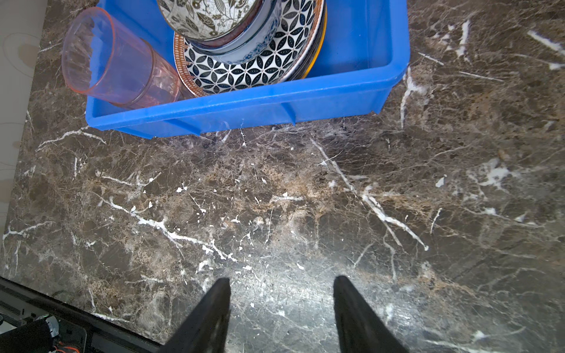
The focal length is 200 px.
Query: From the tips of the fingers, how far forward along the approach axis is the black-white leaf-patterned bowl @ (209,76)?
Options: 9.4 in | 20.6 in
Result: 9.4 in
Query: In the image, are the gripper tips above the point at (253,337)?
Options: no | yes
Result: yes
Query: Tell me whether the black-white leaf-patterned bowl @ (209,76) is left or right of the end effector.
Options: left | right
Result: left
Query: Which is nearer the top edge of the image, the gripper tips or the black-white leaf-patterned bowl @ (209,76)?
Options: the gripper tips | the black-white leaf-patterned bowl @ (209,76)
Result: the black-white leaf-patterned bowl @ (209,76)
